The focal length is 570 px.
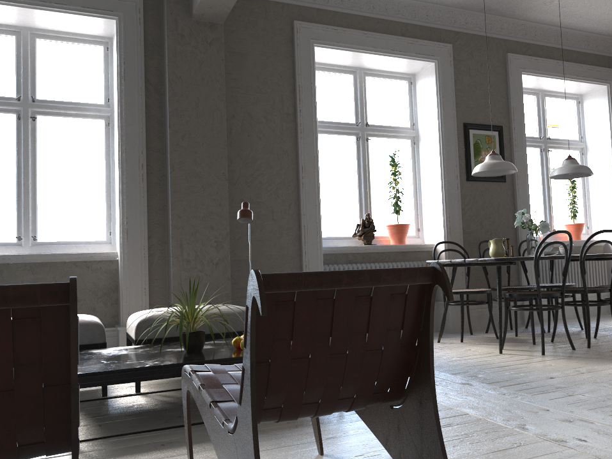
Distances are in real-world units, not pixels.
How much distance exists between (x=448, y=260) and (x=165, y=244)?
7.73 ft

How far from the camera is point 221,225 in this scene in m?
4.62

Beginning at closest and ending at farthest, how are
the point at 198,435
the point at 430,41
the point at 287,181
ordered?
the point at 198,435 < the point at 287,181 < the point at 430,41

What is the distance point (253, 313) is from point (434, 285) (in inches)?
18.9

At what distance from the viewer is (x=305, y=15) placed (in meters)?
5.27

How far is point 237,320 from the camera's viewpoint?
12.1ft

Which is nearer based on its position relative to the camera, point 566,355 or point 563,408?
point 563,408

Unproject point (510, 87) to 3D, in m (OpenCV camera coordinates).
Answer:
(2.23, -1.55, 6.11)

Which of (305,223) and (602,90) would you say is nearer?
(305,223)

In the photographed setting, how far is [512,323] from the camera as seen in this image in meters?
5.89

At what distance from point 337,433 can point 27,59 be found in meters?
4.01

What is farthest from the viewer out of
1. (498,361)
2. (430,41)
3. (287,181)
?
(430,41)

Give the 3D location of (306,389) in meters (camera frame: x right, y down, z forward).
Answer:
(0.00, 0.41, 1.44)

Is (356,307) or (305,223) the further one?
(305,223)

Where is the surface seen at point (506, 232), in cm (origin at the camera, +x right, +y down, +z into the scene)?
(215, 3, 598)

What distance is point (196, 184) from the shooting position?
457 centimetres

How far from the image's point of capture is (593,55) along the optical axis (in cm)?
669

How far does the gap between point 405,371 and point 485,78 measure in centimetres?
518

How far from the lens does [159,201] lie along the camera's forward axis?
15.2 feet

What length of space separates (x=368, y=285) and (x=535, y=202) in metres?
11.0

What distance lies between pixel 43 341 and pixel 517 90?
19.7ft

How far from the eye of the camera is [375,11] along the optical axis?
5.55 meters

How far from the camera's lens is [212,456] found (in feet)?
7.20
